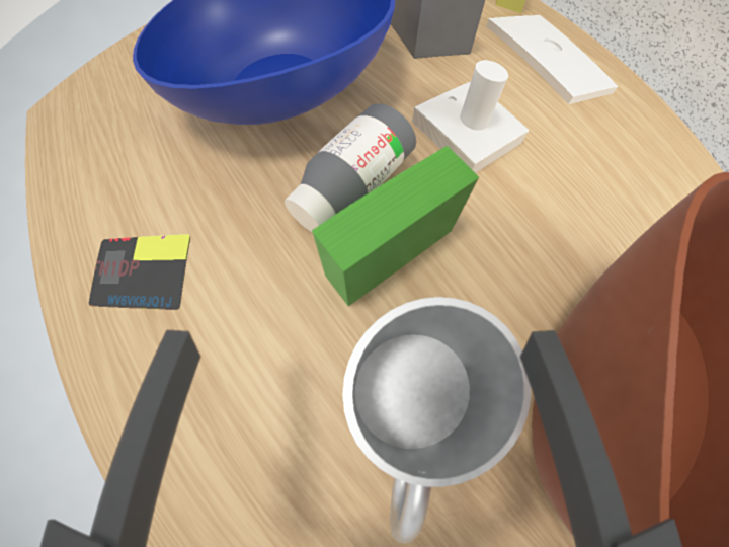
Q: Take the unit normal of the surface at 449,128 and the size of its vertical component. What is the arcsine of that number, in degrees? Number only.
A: 89
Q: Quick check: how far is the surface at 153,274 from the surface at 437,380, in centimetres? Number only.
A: 19.9
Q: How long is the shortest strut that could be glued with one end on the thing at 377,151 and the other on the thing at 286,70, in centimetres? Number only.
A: 2.2
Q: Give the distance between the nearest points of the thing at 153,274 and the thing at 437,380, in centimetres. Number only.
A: 12.0
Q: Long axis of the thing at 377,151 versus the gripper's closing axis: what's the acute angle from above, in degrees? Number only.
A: 52
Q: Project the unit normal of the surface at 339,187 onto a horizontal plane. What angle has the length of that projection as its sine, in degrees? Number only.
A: 44
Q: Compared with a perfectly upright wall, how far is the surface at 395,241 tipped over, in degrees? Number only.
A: 1
